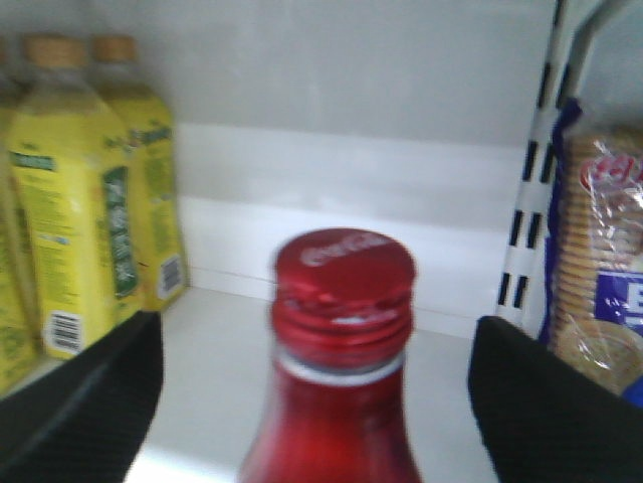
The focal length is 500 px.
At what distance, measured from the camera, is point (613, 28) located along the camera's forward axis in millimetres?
307

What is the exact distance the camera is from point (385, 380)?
0.339 feet

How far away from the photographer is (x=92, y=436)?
8.5cm

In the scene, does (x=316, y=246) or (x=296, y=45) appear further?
(x=296, y=45)

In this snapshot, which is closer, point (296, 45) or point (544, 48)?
point (544, 48)

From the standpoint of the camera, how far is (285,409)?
0.11 meters

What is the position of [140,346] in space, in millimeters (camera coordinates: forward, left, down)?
(103, 38, 25)

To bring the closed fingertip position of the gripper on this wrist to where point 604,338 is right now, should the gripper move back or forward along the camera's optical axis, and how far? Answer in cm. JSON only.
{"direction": "forward", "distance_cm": 15.7}

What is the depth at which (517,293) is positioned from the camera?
1.261ft

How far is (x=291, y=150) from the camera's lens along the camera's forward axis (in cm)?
39.7

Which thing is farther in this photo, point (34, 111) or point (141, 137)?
point (141, 137)

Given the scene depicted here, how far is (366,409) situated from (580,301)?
0.22 m

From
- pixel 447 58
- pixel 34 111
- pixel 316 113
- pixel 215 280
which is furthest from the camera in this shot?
pixel 215 280

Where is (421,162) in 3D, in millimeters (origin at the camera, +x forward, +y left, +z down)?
(372, -73, -48)

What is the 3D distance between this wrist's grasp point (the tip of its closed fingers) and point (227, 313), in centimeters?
32.8

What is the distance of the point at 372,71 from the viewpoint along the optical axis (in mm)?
361

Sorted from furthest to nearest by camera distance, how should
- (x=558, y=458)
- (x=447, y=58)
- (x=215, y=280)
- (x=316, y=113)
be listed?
(x=215, y=280) > (x=316, y=113) > (x=447, y=58) > (x=558, y=458)

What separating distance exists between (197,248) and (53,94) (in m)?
0.18

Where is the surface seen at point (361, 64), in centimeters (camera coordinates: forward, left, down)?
(36.1, -2.7, -11.7)

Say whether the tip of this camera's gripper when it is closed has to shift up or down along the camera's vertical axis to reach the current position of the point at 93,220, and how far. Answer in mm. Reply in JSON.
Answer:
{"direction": "up", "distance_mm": 33}

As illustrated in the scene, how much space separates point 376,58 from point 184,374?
0.874 ft

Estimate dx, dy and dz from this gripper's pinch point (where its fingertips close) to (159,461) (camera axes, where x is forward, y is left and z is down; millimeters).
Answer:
(168, 96, 106)

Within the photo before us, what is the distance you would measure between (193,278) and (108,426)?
37.9 cm

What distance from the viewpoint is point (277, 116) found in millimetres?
392

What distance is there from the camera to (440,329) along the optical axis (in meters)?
0.41

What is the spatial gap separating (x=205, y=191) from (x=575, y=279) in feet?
0.95

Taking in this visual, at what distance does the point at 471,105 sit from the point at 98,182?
255 millimetres
